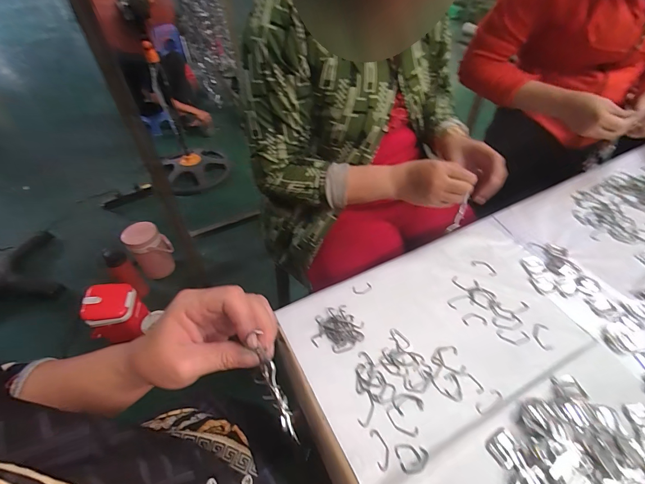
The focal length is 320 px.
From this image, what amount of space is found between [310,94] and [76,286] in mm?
1744

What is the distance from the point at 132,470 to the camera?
21.3cm

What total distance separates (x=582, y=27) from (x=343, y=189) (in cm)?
55.5

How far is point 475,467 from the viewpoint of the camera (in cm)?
36.8

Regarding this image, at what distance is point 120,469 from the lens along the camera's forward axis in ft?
0.678

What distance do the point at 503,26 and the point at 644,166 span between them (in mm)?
492

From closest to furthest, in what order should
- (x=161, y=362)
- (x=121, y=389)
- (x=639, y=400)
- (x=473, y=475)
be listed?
(x=161, y=362) → (x=121, y=389) → (x=473, y=475) → (x=639, y=400)

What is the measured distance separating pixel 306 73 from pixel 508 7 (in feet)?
1.589

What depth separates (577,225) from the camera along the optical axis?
24.97 inches

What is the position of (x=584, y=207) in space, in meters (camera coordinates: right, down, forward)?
(0.545, -0.072, 0.674)

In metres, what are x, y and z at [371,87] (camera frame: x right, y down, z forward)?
(0.087, -0.269, 0.566)

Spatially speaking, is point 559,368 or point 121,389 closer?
point 121,389

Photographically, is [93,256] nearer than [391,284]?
No

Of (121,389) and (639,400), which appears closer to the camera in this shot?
(121,389)

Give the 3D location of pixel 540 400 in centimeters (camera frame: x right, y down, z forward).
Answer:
(27.7, 20.1, 41.2)

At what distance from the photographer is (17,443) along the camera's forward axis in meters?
0.184

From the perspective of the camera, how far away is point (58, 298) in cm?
154.9

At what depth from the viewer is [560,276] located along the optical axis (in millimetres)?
546

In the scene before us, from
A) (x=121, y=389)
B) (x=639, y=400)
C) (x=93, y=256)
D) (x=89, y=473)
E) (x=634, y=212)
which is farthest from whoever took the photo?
(x=93, y=256)

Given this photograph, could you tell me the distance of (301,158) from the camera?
57.0 cm

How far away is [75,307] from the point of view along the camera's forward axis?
1576 millimetres

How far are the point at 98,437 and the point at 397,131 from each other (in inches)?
24.81

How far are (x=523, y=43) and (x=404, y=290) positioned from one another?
0.581 m
